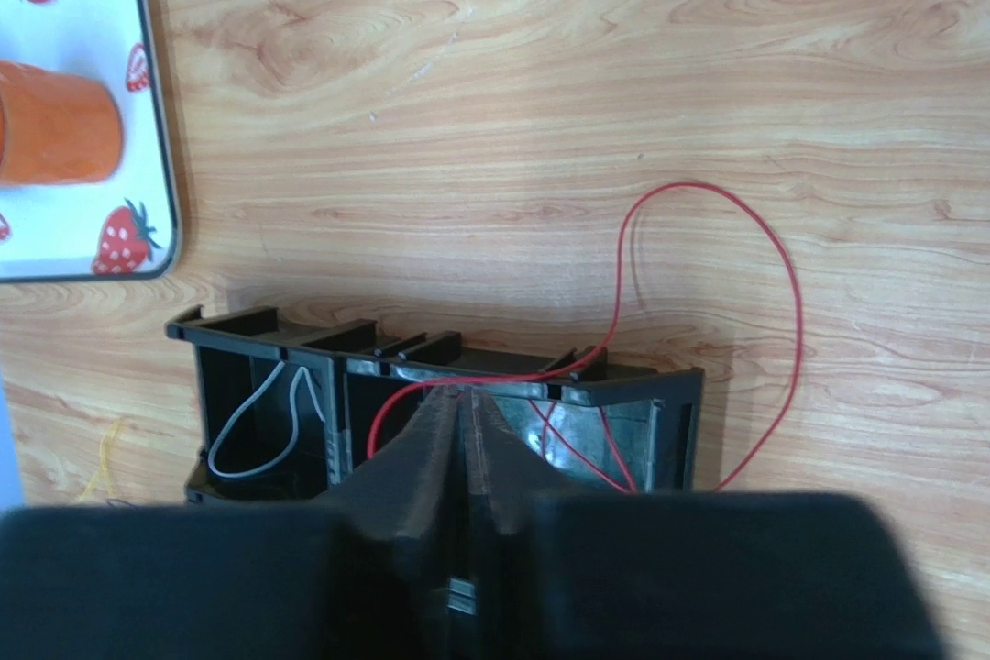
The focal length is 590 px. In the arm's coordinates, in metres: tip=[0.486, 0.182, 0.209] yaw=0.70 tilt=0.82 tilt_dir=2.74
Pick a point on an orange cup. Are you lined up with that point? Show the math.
Orange cup: pixel (28, 117)
Where the gripper would land, going straight down: (623, 304)
Offset right in the picture ≈ -0.387 m
Offset up in the picture ≈ 0.122 m
Picture right, in the arm's axes = (cos(yaw), sin(yaw)) = (cos(0.70), sin(0.70)) = (0.765, 0.644)
Picture up, in the arm's axes = (-sin(yaw), cos(yaw)) = (-0.644, 0.765)
Move = offset right * picture right + offset up * picture up = -0.387 * (0.765, 0.644) + 0.122 * (-0.644, 0.765) = (-0.375, -0.156) m
Goal = tip + move = (0.486, 0.182) + (-0.375, -0.156) = (0.111, 0.026) m
Distance to move = sqrt((-0.375)^2 + (-0.156)^2) = 0.406 m
Lined up (within 0.02 m)? 0.406 >= 0.02, so no
